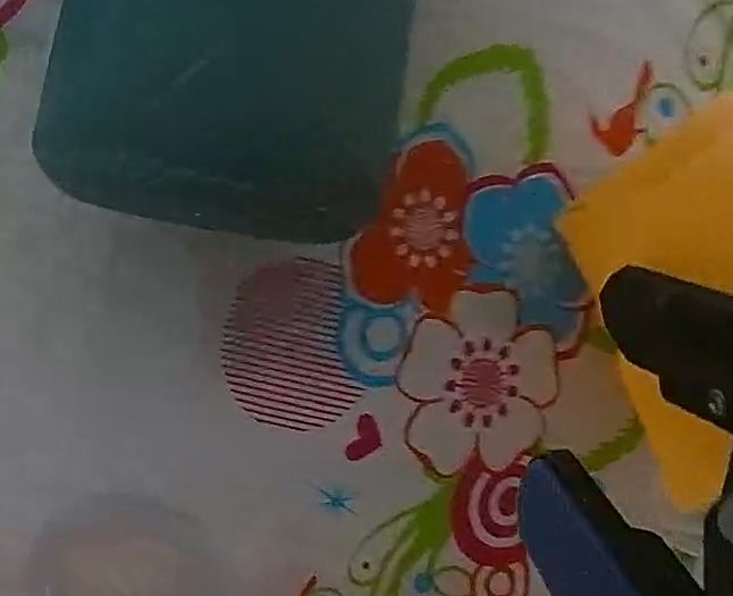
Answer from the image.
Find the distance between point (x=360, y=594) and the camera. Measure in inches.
About 6.2 in from the camera.
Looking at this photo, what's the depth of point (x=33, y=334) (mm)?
Around 140 mm.
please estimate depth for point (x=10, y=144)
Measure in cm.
Around 13.9 cm.
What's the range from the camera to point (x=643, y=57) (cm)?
It's about 17.6 cm away.
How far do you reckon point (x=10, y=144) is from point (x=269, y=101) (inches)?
It's about 2.9 in.
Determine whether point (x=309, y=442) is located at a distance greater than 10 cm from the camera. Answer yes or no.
yes
